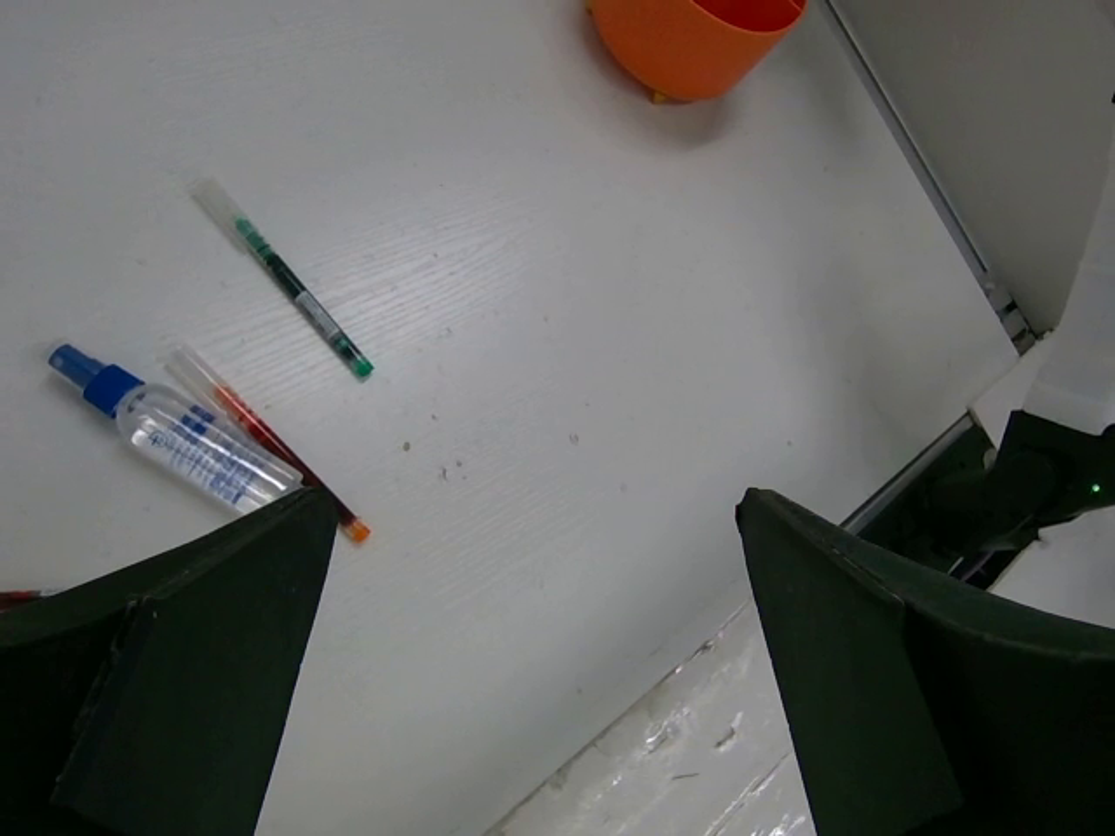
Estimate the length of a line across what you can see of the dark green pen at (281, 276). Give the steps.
Real size ≈ 14.4 cm
Edges: (200, 184), (369, 376)
Size in the image = √((369 - 200)² + (376 - 184)²) = 256 px
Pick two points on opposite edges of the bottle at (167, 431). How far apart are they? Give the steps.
Real size ≈ 3.4 cm
Edges: (150, 461), (186, 401)
Size in the image = √((186 - 150)² + (461 - 401)²) = 70 px
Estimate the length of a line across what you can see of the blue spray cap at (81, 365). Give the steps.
Real size ≈ 3.8 cm
Edges: (58, 348), (123, 397)
Size in the image = √((123 - 58)² + (397 - 348)²) = 81 px
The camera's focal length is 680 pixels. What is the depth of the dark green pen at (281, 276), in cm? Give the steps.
Depth = focal length · real size / size in the image = 680 · 14.4 / 256 = 38.2 cm
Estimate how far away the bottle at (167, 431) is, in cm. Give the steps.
Depth = focal length · real size / size in the image = 680 · 3.4 / 70 = 33.0 cm
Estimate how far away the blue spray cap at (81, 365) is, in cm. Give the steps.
Depth = focal length · real size / size in the image = 680 · 3.8 / 81 = 31.9 cm
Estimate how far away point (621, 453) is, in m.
0.458
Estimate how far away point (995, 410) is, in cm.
62.0
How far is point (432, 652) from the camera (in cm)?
38.0
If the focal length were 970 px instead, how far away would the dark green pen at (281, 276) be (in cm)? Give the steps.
Depth = focal length · real size / size in the image = 970 · 14.4 / 256 = 54.6 cm
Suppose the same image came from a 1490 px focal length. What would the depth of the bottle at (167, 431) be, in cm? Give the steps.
Depth = focal length · real size / size in the image = 1490 · 3.4 / 70 = 72.4 cm
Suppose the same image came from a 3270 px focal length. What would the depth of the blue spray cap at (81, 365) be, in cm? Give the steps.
Depth = focal length · real size / size in the image = 3270 · 3.8 / 81 = 153.4 cm
